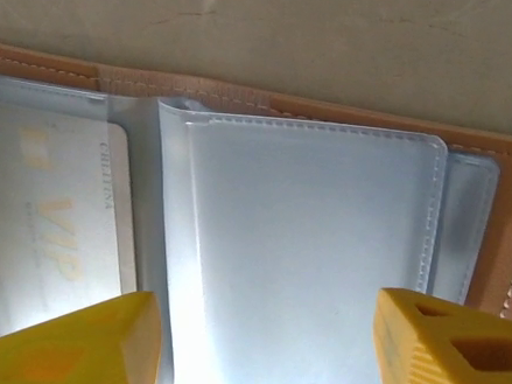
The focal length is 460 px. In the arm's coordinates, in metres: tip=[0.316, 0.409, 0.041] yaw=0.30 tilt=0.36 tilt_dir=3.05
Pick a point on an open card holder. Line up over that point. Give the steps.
Open card holder: pixel (299, 200)
Spot straight below the gripper: (283, 278)
Error right in the picture ~ 0.003 m
Error up in the picture ~ 0.021 m
Picture right, in the arm's axes = (cos(yaw), sin(yaw)) = (cos(0.30), sin(0.30)) = (0.955, 0.296)
Picture up, in the arm's axes = (-sin(yaw), cos(yaw)) = (-0.296, 0.955)
Move = error right * picture right + error up * picture up = 0.003 * (0.955, 0.296) + 0.021 * (-0.296, 0.955) = (-0.003, 0.021) m
Target = tip + move = (0.316, 0.409) + (-0.003, 0.021) = (0.313, 0.430) m
Distance to move = sqrt((-0.003)**2 + 0.021**2) = 0.021 m
Already lined up (within 0.02 m)? 0.021 >= 0.02, so no
